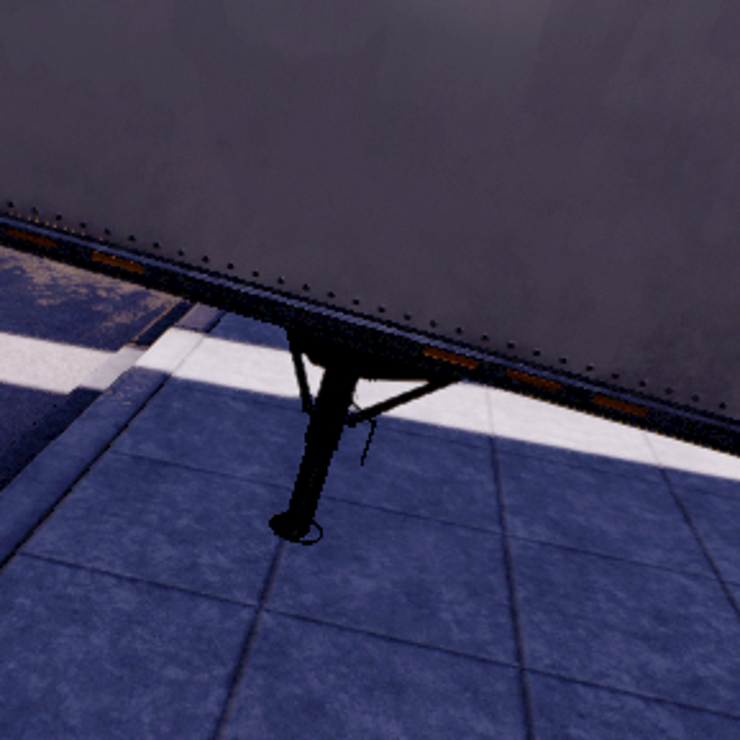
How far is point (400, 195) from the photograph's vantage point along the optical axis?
371cm

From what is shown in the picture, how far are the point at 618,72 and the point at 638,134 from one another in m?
0.24

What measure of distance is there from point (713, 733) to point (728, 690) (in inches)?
15.1

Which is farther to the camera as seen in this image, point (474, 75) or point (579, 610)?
point (579, 610)

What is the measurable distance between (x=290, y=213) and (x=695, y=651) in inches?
115

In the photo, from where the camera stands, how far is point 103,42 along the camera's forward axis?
11.8 feet

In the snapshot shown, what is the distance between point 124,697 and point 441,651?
1.50 metres

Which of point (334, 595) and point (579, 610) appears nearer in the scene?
point (334, 595)

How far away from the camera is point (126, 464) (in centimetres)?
484

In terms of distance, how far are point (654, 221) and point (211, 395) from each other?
346cm

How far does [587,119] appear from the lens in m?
3.58

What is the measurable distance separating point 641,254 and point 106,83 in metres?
2.38

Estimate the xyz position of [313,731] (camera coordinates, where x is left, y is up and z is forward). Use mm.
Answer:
(226, -1451, 3095)

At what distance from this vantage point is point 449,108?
3.59m

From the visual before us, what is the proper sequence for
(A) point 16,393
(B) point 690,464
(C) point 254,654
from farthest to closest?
(B) point 690,464 > (A) point 16,393 > (C) point 254,654

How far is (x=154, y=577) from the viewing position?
12.6 ft

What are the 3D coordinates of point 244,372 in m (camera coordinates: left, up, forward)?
(1.05, -0.06, 6.67)

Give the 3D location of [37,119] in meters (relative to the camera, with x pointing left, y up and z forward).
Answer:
(1.50, 1.09, 3.70)

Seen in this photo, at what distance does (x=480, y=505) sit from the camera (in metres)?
5.25

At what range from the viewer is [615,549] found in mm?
5054

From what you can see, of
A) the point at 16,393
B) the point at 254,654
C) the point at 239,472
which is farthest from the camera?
the point at 16,393

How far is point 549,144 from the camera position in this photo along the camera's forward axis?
3614mm
